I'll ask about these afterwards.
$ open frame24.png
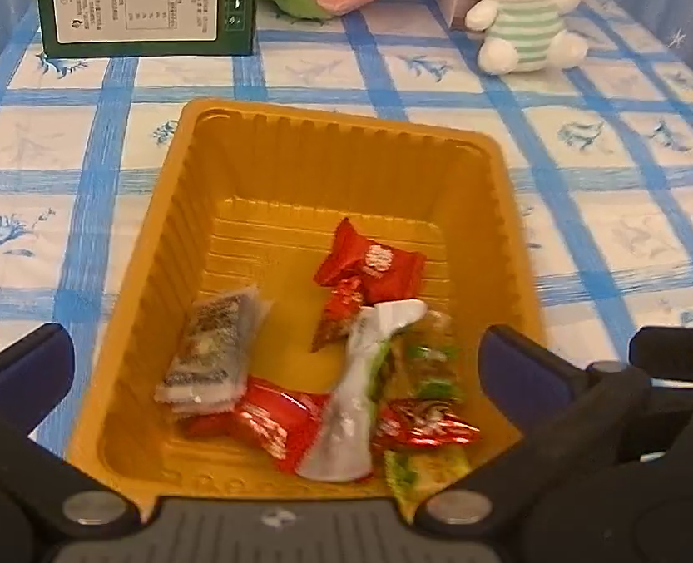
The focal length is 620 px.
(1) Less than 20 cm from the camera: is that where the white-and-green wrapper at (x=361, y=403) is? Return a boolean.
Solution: False
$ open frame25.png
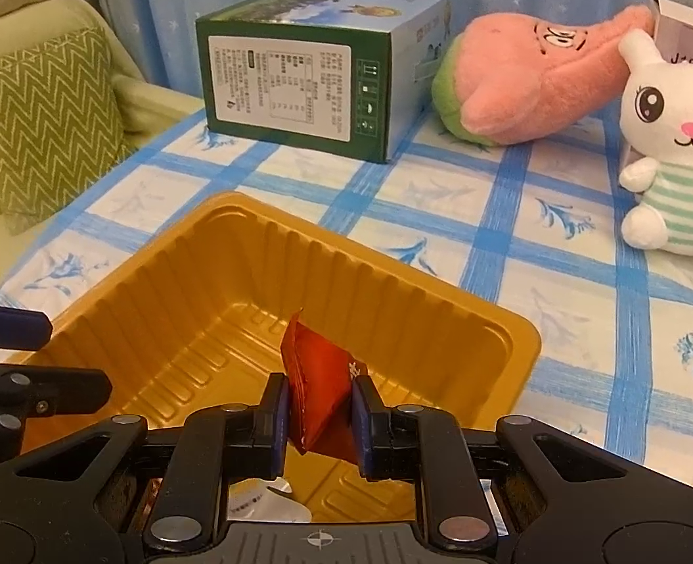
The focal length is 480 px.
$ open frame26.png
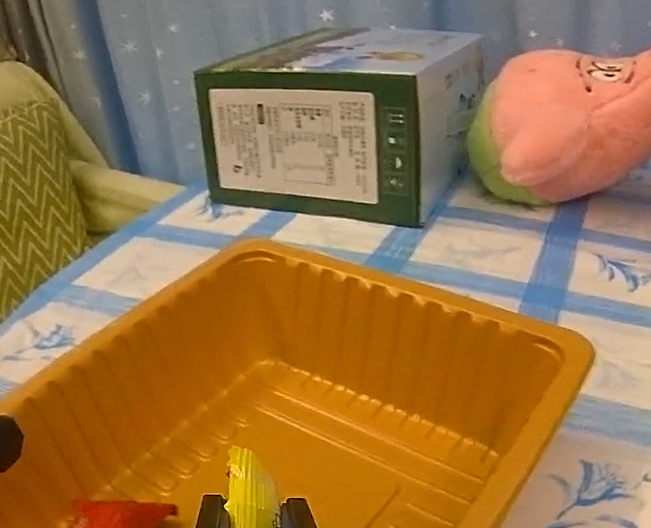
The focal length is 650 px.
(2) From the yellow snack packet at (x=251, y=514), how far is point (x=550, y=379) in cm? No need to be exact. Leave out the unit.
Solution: 20
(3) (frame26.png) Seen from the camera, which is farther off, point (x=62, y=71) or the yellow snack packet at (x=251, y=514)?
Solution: point (x=62, y=71)
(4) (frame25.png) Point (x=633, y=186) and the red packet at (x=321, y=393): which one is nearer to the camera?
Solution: red packet at (x=321, y=393)
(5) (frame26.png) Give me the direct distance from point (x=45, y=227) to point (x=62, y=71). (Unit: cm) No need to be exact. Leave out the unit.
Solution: 42
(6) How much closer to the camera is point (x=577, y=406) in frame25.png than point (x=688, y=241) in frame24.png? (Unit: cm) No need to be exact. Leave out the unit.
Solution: 20
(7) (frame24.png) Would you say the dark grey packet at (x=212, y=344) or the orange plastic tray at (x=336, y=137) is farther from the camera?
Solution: orange plastic tray
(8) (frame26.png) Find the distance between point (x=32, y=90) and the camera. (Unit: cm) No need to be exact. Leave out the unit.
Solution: 128
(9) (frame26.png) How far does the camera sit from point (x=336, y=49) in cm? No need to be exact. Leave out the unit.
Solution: 61
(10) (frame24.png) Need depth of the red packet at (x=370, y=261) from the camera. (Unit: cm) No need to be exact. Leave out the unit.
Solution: 37
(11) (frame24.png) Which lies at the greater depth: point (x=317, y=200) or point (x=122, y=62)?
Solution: point (x=122, y=62)
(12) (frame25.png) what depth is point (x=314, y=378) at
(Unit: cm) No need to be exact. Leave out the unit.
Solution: 14
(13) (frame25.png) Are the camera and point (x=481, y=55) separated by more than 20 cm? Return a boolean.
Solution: True
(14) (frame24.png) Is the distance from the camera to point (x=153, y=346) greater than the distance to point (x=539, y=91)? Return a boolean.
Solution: False
